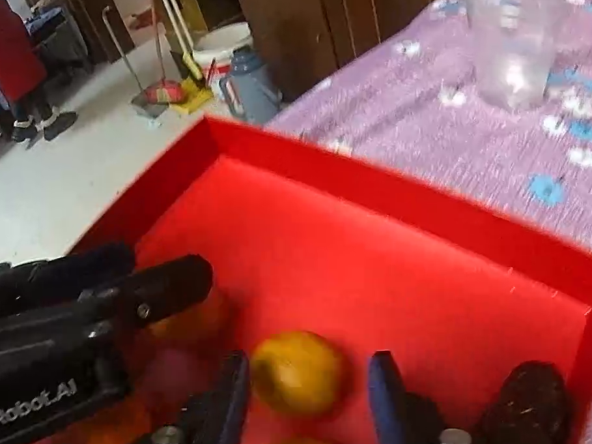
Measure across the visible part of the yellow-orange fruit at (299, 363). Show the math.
Real span ~ 3.2 cm
Opposite edges: (299, 331), (299, 417)
Span in the image = 417 - 331 = 86 px
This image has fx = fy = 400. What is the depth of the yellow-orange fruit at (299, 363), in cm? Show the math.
Distance from the camera = focal length * real span / span in the image = 400 * 3.2 / 86 = 14.9 cm
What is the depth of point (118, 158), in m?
1.850
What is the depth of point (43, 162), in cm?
212.9
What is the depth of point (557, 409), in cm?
10.6
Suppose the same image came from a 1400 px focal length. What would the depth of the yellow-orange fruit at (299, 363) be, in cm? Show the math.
Distance from the camera = focal length * real span / span in the image = 1400 * 3.2 / 86 = 52.1 cm
